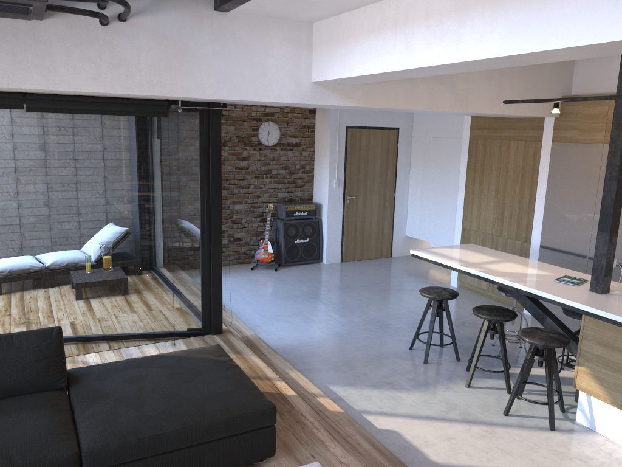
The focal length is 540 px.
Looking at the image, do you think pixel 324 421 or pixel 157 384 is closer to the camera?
pixel 157 384

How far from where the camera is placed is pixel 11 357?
2.96m

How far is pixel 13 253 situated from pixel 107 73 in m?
1.86

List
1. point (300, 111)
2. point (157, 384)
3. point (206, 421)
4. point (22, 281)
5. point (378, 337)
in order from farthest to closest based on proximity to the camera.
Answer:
point (300, 111)
point (378, 337)
point (22, 281)
point (157, 384)
point (206, 421)

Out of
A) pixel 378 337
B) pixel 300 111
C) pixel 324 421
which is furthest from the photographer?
pixel 300 111

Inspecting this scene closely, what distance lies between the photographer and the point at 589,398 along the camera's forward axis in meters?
3.85

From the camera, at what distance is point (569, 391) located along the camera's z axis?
4424mm

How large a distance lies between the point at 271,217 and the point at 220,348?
15.7 ft

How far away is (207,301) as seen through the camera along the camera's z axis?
15.8 feet

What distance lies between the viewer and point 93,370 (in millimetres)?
3302

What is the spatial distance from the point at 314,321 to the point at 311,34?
9.81 ft

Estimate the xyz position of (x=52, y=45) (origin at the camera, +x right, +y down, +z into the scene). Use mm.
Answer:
(-1641, -1243, 3420)

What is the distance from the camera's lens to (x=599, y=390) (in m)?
3.69

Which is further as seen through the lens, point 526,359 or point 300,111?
point 300,111

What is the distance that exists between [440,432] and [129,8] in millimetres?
3445

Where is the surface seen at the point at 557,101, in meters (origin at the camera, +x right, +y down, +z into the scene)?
(1.93, -1.10, 4.21)

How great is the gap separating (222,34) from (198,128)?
89 cm

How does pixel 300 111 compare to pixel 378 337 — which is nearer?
pixel 378 337

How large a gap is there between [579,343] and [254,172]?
5383 mm

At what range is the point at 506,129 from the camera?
6.41m

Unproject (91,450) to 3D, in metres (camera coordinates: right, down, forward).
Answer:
(-1.04, 0.99, 2.54)

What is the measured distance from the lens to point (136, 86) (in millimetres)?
3701

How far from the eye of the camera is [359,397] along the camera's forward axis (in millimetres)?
4233
